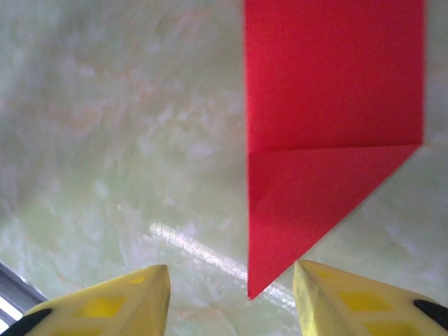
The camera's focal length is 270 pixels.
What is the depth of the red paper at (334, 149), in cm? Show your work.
Actual size ≈ 9.6 cm
Endpoints: (247, 149), (416, 149)
Size in pixels = 416 - 247 = 169 px
Depth = focal length · actual size / size in pixels = 270 · 9.6 / 169 = 15.3 cm
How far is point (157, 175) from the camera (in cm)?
20.0
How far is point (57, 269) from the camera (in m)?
0.23
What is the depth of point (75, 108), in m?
0.23
